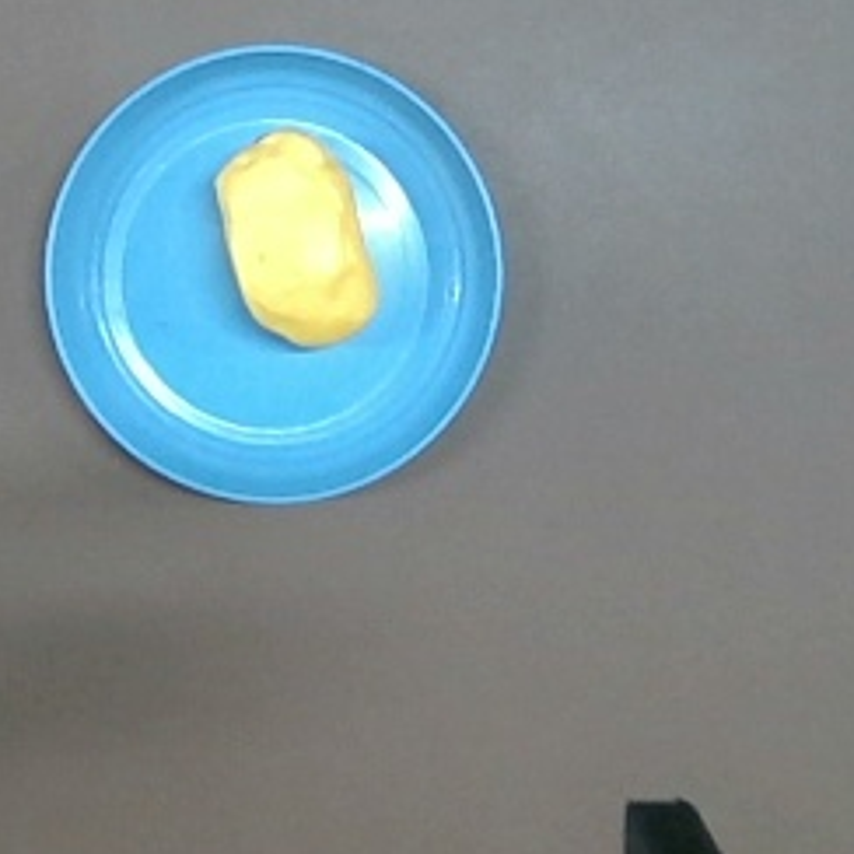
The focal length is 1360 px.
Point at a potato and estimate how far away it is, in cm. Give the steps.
Location: (299, 239)
Edges: (267, 133), (322, 343)
Apparent span = √((322 − 267)² + (343 − 133)²) = 217 px
True span ≈ 9.2 cm
Depth = focal length × true span / apparent span = 1360 × 9.2 / 217 = 57.7 cm
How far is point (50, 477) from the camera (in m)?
0.608
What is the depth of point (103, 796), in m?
0.612
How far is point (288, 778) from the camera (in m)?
0.612
